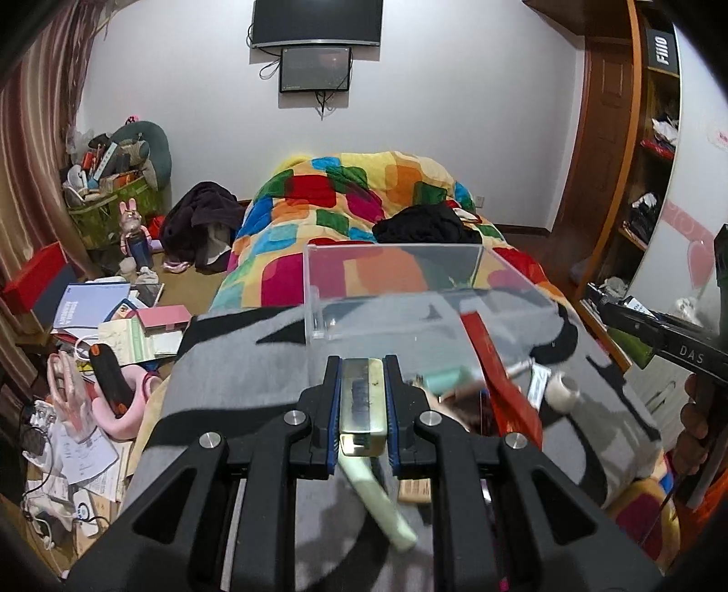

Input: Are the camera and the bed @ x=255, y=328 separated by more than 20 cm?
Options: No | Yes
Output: Yes
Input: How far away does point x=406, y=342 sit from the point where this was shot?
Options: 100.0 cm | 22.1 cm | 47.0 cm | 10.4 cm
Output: 22.1 cm
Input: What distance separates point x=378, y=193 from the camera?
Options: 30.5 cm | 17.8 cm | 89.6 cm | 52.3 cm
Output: 89.6 cm
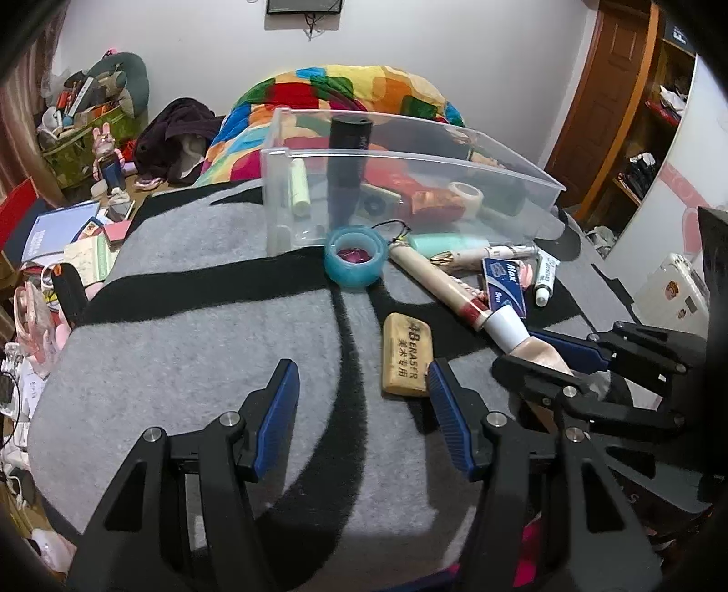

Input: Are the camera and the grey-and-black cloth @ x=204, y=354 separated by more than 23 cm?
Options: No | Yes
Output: No
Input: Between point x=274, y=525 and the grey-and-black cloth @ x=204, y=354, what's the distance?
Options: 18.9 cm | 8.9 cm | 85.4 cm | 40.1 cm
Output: 8.9 cm
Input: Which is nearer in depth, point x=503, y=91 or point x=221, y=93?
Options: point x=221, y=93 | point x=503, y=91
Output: point x=221, y=93
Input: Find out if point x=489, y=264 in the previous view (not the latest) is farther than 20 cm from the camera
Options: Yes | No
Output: Yes
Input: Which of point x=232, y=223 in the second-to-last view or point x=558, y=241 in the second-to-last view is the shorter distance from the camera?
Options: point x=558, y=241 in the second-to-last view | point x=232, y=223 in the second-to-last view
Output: point x=232, y=223 in the second-to-last view
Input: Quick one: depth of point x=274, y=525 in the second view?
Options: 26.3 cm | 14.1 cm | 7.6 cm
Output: 7.6 cm
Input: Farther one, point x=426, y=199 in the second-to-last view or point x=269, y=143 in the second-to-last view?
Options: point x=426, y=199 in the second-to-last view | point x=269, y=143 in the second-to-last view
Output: point x=269, y=143 in the second-to-last view
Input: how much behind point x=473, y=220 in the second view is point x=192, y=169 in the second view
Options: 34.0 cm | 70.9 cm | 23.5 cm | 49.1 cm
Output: 49.1 cm
